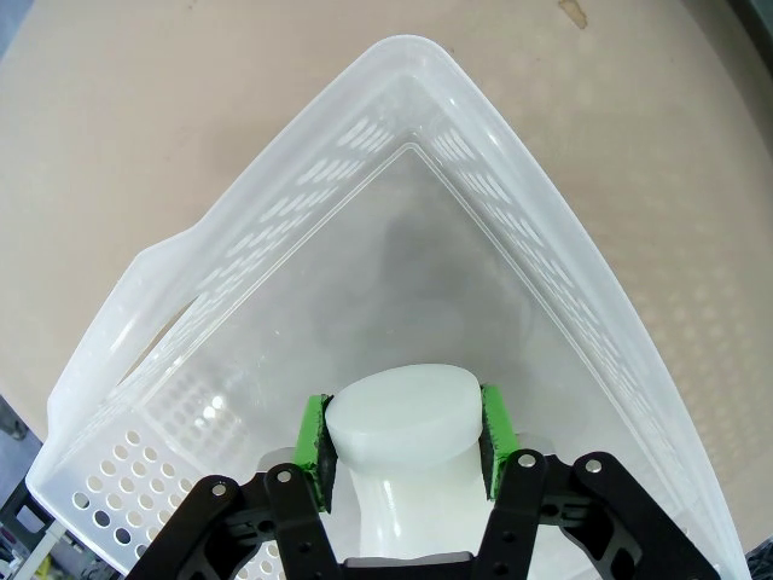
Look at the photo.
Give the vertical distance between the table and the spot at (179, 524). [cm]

9 cm

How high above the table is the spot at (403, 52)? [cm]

8 cm

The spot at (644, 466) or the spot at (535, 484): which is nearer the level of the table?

The spot at (644, 466)

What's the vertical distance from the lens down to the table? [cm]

15 cm

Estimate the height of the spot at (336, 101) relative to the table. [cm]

8 cm

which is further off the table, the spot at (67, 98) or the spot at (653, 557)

The spot at (653, 557)

